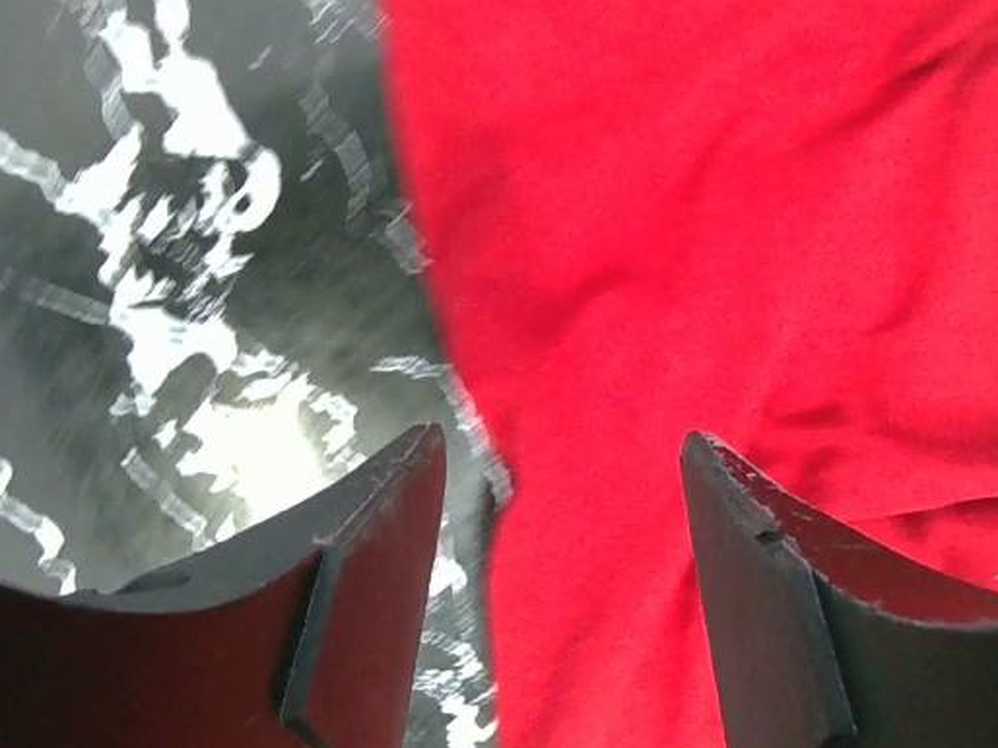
Checking: how far is the red cloth near (771, 150) from my camera right now? -> 23.1 cm
Is the red cloth near (771, 150) leftward or rightward of the gripper? -> right
